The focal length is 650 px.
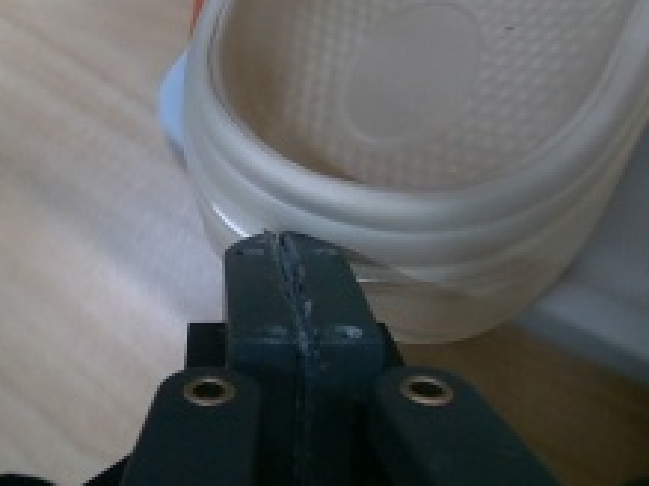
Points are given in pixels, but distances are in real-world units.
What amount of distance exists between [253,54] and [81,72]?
103 millimetres

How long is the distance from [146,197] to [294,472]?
0.11m

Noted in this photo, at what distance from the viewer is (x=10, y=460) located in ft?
0.47

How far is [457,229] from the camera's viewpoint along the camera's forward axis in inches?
3.75

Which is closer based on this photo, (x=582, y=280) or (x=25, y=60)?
(x=582, y=280)

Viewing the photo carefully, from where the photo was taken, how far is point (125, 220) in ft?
0.56

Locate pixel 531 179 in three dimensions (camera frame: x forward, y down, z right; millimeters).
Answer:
(91, -9, 27)

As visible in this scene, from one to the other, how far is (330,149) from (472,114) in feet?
0.08

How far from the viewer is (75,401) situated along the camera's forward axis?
148mm

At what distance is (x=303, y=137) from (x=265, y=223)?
0.02 meters

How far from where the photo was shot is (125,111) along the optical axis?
189mm

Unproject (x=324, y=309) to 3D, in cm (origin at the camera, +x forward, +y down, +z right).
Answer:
(8.4, 0.9, 0.0)

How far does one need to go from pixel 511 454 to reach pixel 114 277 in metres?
0.12

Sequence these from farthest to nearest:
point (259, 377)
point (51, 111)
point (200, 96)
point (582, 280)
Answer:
point (51, 111) > point (582, 280) > point (200, 96) > point (259, 377)

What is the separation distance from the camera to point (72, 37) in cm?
20.5

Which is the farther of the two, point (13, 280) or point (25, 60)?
point (25, 60)

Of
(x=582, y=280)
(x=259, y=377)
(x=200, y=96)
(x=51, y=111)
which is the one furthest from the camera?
(x=51, y=111)

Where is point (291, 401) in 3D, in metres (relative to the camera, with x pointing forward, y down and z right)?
(0.080, 0.020, -0.004)

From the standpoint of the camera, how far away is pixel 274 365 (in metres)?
0.08

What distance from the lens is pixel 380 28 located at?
0.13m

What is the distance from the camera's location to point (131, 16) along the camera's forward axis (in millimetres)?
207

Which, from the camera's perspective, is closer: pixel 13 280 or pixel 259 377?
pixel 259 377

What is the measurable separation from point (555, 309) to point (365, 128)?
6.0 centimetres
